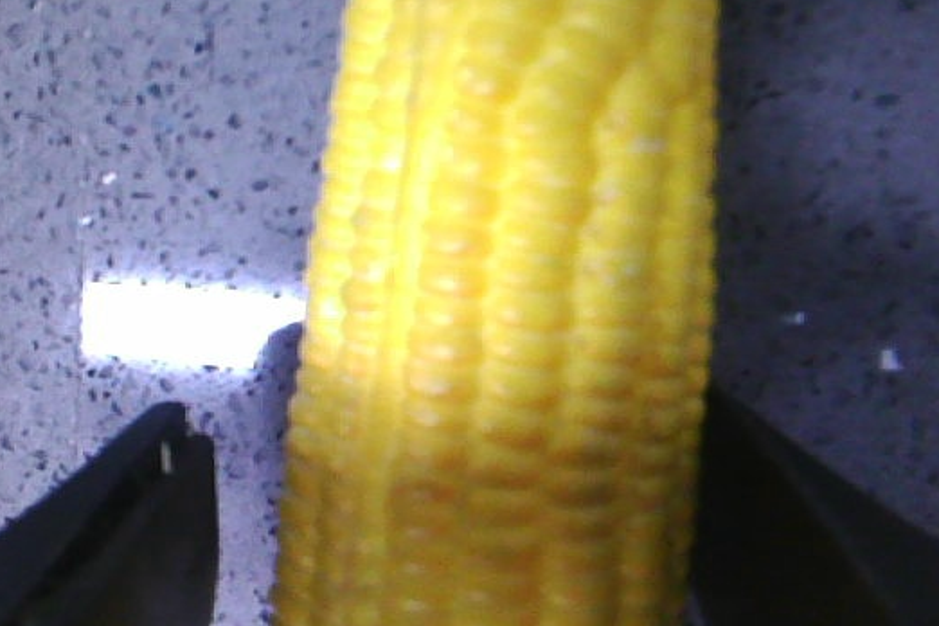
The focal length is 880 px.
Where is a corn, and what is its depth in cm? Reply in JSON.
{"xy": [486, 508], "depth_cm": 9.1}
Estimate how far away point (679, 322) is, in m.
0.096
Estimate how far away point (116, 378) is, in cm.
14.8
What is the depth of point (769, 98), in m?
0.129
